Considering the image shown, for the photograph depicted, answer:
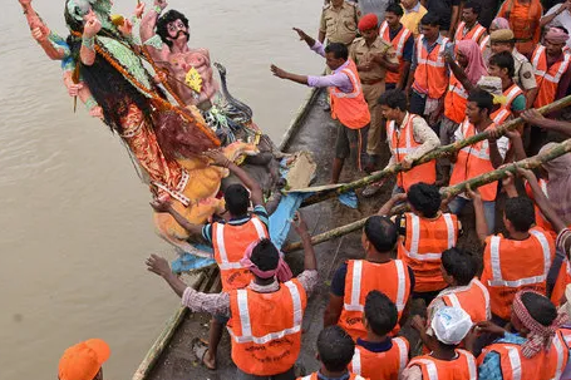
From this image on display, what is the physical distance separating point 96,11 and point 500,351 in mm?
3717

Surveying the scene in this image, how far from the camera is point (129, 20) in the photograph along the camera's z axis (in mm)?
4598

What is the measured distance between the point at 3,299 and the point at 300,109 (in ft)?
14.8

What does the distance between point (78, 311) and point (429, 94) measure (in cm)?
480

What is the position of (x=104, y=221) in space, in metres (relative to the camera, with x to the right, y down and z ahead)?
(-2.64, 0.45, 8.02)

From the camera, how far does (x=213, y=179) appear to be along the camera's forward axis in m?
4.75

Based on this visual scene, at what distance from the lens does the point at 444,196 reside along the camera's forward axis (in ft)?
13.4

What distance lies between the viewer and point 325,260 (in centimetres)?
506

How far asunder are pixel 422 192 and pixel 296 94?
27.4ft

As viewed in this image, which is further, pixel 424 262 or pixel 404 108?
pixel 404 108

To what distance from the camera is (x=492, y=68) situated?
15.8 feet

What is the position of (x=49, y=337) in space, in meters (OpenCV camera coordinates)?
(-2.68, 1.68, 6.29)

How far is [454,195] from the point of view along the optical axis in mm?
4111

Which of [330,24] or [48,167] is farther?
[48,167]

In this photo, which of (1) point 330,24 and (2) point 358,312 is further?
(1) point 330,24

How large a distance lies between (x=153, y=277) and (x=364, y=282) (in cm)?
444

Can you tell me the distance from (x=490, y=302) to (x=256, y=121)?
775 centimetres

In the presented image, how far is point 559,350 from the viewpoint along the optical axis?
2.84 meters

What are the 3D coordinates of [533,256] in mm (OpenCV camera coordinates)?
(1513, 403, 3327)

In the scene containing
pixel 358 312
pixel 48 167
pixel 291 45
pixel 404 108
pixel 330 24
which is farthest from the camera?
pixel 291 45

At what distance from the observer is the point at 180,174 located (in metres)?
4.67

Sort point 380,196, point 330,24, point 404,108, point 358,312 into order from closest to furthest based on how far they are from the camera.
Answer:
point 358,312 < point 404,108 < point 380,196 < point 330,24

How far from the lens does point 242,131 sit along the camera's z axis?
5224 mm
